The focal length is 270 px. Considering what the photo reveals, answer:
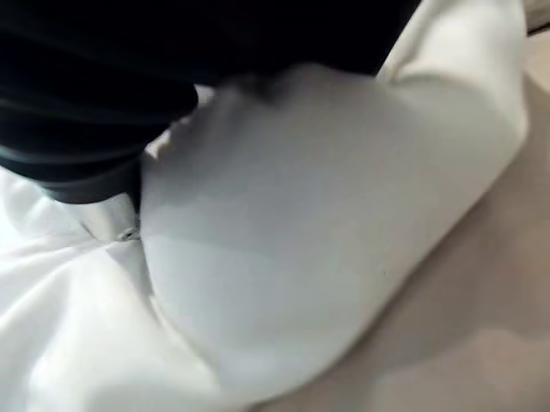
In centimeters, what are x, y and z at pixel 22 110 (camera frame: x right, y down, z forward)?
(-7.8, -3.6, 8.8)

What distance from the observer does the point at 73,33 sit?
75 mm

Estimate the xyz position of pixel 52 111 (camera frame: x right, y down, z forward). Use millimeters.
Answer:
(-69, -36, 90)

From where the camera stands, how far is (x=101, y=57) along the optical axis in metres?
0.086

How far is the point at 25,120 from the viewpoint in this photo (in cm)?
9.3

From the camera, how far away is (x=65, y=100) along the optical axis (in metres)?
0.088

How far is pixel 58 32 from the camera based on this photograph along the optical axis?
71 mm

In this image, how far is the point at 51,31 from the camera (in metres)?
0.065

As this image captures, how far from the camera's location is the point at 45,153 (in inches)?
3.92

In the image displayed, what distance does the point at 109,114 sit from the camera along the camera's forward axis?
9.7 cm

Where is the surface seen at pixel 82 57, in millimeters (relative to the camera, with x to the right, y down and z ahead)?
(-56, -50, 84)

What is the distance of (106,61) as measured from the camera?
0.290ft
